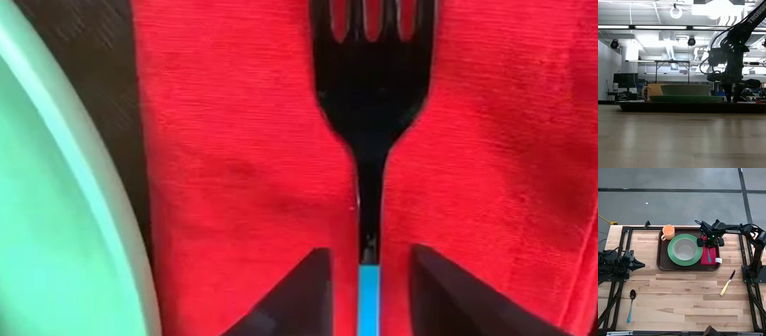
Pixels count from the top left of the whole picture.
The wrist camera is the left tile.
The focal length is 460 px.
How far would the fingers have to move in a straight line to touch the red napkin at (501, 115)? roughly 45 mm
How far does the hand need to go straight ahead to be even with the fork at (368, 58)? roughly 7 mm
